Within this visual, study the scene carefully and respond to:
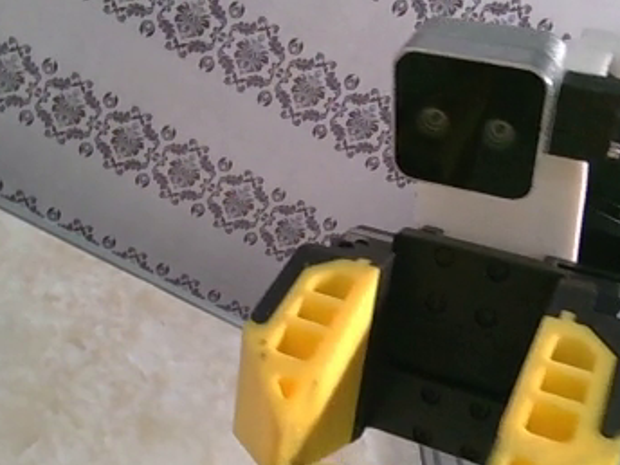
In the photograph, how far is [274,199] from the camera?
0.70 m

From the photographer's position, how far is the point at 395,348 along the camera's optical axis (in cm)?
22.6

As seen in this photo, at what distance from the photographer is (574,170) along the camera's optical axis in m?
0.19

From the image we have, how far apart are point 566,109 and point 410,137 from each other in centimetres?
4.4

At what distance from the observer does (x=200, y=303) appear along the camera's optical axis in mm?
737

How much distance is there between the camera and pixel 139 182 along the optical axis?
2.289ft

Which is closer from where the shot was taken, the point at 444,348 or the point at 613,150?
the point at 613,150

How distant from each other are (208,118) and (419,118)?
49.5cm

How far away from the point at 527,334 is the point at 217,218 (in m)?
0.53

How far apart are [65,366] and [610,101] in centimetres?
43.2

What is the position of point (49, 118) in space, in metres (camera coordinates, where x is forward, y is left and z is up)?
(0.671, 0.241, 0.106)

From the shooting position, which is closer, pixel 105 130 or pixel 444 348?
pixel 444 348

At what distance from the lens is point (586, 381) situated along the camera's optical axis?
6.35 inches

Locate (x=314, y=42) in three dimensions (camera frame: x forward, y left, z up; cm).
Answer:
(63.6, -0.5, 16.9)

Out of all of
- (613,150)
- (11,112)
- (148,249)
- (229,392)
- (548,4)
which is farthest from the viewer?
(148,249)

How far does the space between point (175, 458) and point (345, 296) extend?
0.34 m

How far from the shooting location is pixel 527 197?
0.20 metres

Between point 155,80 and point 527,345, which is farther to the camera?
point 155,80

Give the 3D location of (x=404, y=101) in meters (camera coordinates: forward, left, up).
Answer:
(0.195, -0.026, 0.036)

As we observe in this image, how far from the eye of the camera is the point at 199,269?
2.423ft

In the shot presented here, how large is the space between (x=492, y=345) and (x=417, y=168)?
2.28 inches

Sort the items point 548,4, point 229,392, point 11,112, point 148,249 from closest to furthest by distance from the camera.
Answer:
point 229,392 → point 548,4 → point 11,112 → point 148,249

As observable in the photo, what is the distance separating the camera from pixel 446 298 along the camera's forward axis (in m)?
0.21
